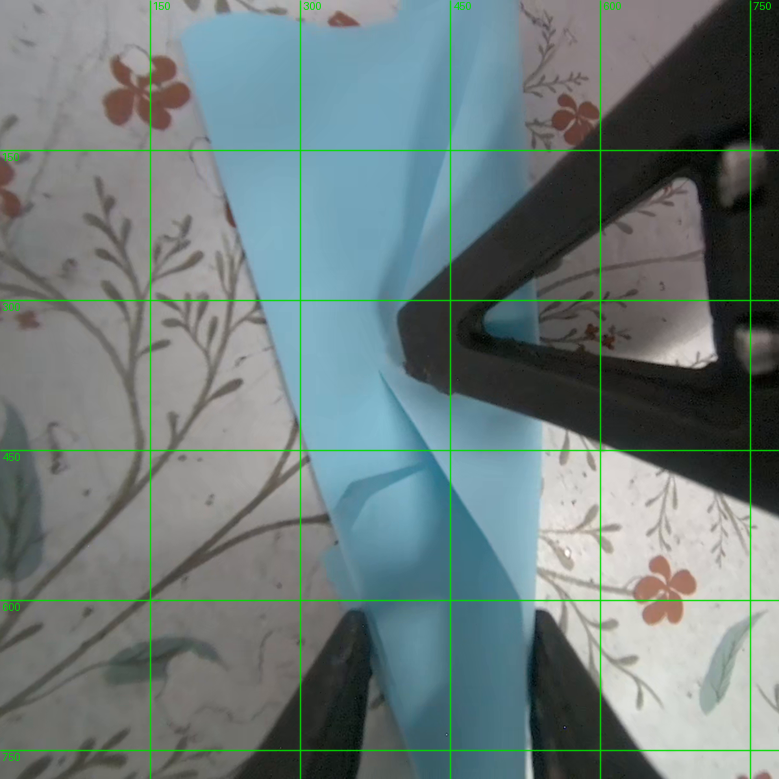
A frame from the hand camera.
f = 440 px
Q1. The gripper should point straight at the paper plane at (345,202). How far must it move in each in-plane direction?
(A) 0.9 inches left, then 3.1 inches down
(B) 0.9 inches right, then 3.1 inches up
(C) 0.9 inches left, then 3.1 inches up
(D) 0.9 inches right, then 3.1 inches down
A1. (C) 0.9 inches left, then 3.1 inches up

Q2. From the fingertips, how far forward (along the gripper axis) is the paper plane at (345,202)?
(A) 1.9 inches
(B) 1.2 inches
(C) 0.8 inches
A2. (A) 1.9 inches

